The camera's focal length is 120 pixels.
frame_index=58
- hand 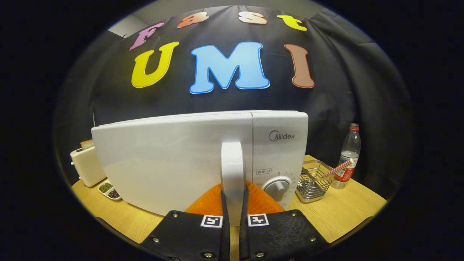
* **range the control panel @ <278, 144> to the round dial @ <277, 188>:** 7 cm
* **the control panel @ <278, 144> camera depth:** 13 cm
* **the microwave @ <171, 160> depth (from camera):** 13 cm
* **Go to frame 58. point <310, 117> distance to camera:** 49 cm
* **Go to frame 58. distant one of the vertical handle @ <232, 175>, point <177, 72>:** Point <177, 72>
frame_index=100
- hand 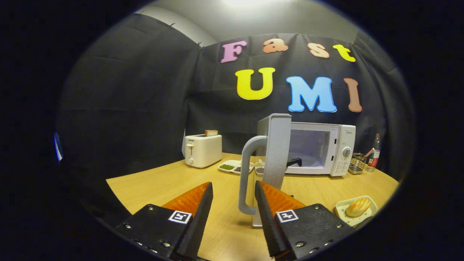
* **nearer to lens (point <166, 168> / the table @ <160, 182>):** The table @ <160, 182>
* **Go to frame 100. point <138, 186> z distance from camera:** 29 cm
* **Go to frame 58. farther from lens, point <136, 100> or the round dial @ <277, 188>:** Point <136, 100>
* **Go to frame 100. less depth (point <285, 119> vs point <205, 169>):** Point <285, 119>
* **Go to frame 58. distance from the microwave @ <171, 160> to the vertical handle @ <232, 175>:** 8 cm
